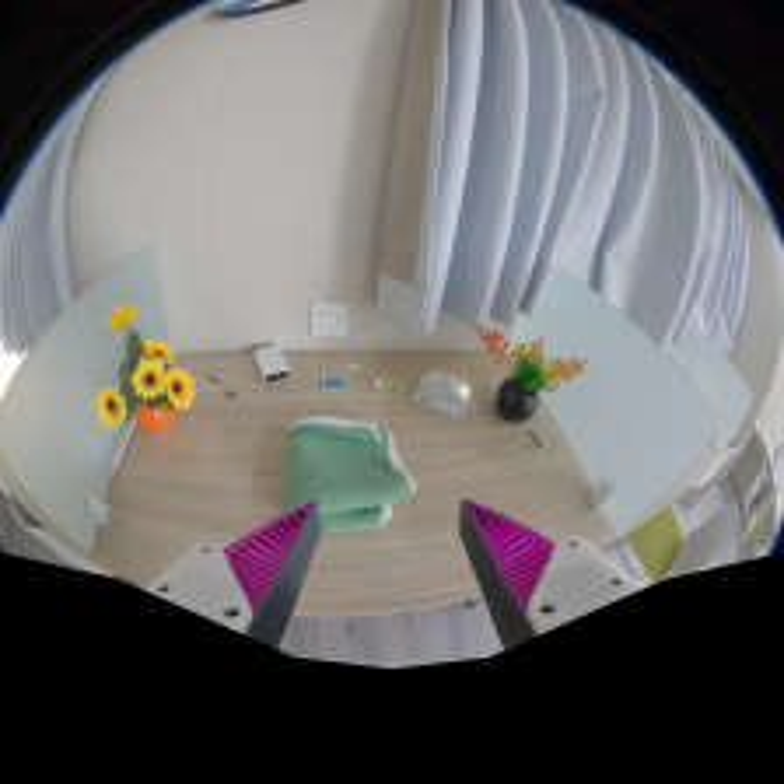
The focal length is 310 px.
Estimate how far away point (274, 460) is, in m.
0.515
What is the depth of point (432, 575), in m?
0.395
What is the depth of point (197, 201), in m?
0.458
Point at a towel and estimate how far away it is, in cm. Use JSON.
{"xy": [355, 470], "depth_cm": 45.3}
